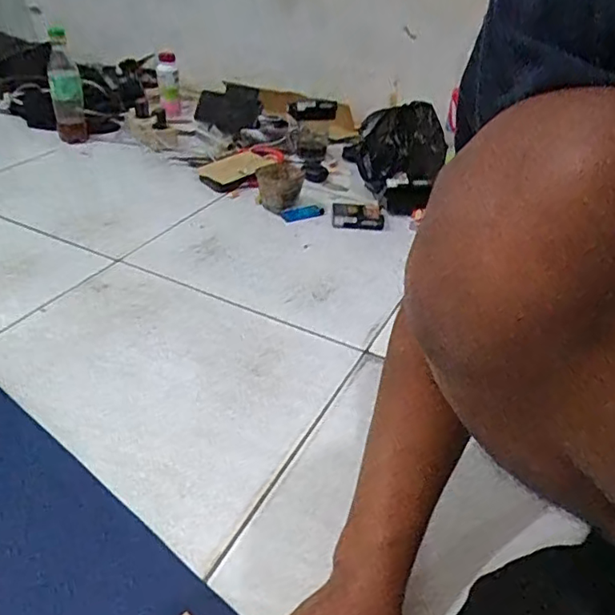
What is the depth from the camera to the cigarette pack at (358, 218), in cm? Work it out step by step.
Opposite edges: (332, 215), (384, 217)
Physical size across the view ≈ 9.1 cm
Apparent size = √((384 − 332)² + (217 − 215)²) = 52 px
Focal length ≈ 570 px
Distance = focal length × physical size ÷ apparent size = 570 × 9.1 ÷ 52 = 99.8 cm
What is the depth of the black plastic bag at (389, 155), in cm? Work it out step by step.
Opposite edges: (346, 159), (443, 132)
Physical size across the view ≈ 19.3 cm
Apparent size = √((443 − 346)² + (159 − 132)²) = 101 px
Distance = focal length × physical size ÷ apparent size = 570 × 19.3 ÷ 101 = 108.9 cm
